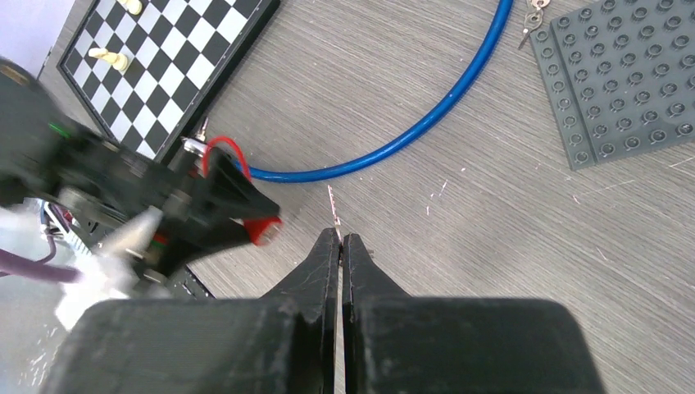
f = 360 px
Is point (323, 25) or point (100, 140) the nearer one? Reply in plain English.
Answer: Looks like point (100, 140).
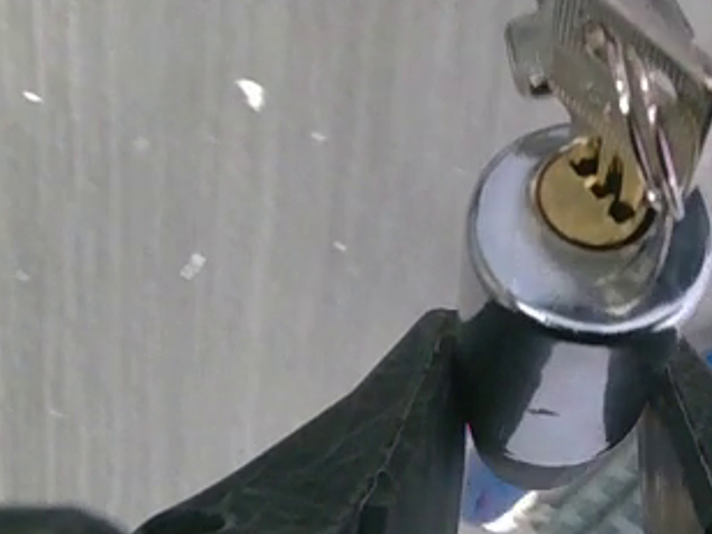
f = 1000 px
Is point (435, 484) or point (283, 521) the nearer one? Reply in plain English.
Answer: Looks like point (283, 521).
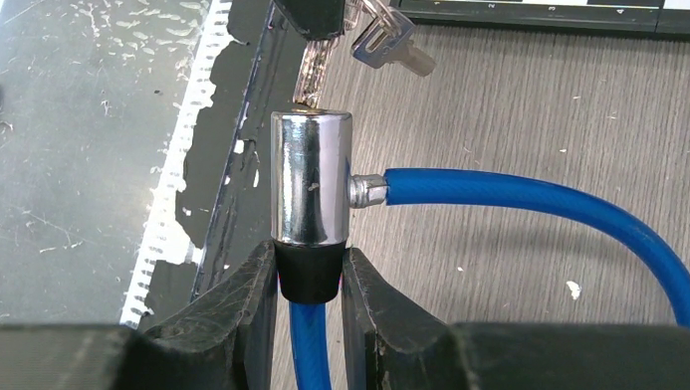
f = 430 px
Is point (570, 198) or point (531, 108) the nearer one? Reply in plain English.
Answer: Looks like point (570, 198).
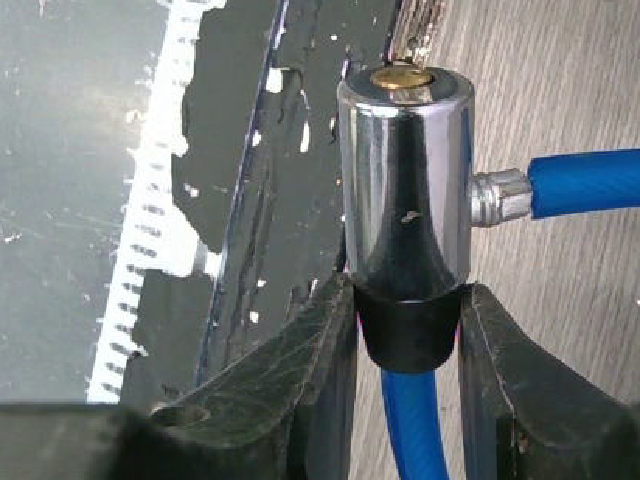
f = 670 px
Is point (47, 235) or point (266, 421) the nearer one? Reply in plain English.
Answer: Looks like point (266, 421).
